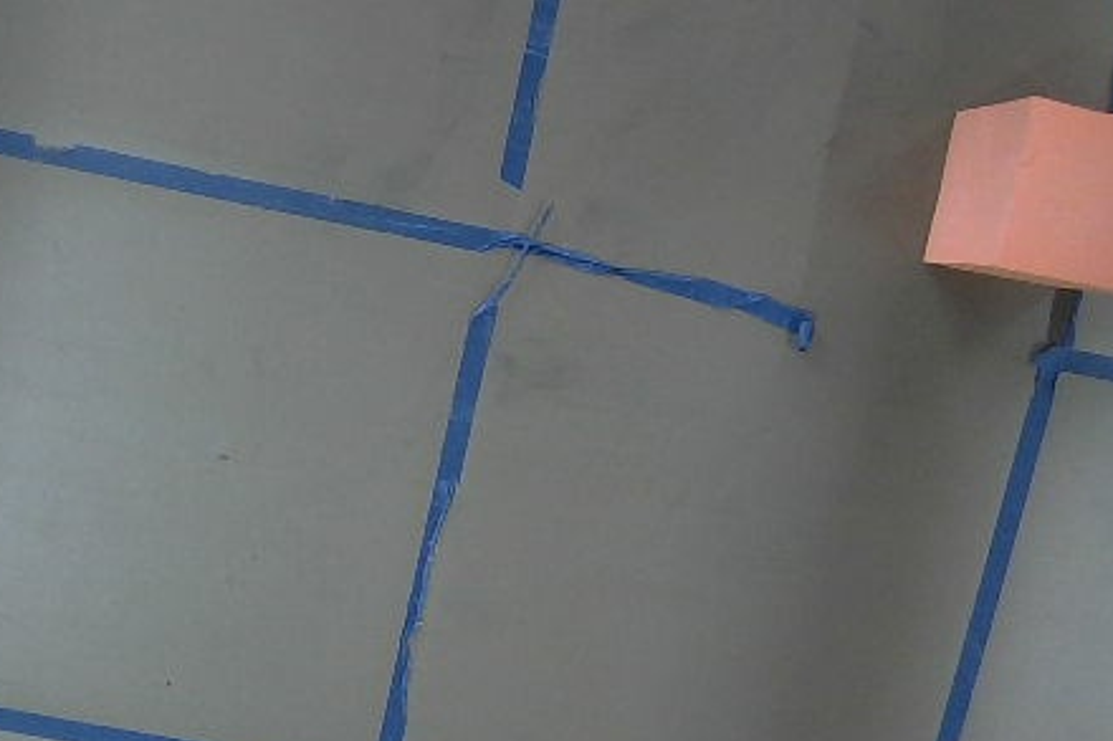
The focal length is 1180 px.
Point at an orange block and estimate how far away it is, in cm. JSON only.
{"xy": [1051, 198], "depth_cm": 42.5}
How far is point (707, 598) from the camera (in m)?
0.498
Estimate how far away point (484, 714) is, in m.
0.500
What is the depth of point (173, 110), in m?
0.469
